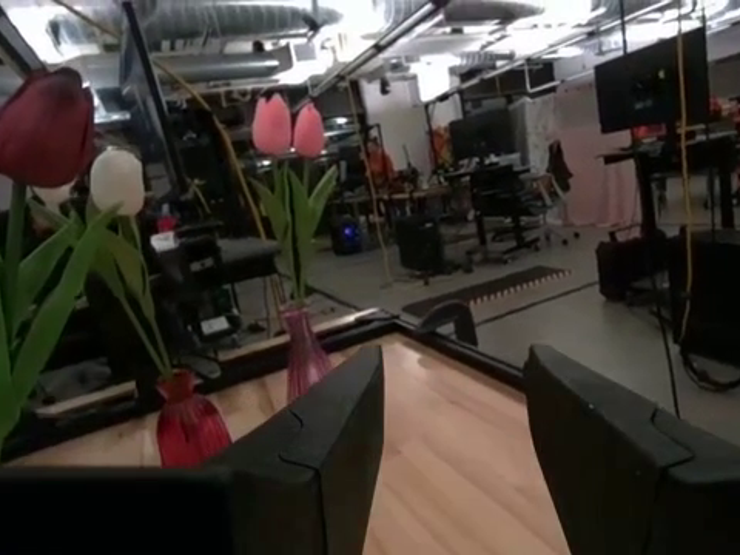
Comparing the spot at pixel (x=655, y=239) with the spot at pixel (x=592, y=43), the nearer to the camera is the spot at pixel (x=655, y=239).
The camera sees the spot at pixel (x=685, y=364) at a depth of 6.7 ft.
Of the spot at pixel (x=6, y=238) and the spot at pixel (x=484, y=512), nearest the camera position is the spot at pixel (x=6, y=238).
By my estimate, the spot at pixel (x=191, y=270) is 2.0 ft from the camera.
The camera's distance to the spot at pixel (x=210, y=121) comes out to 4.4 ft.
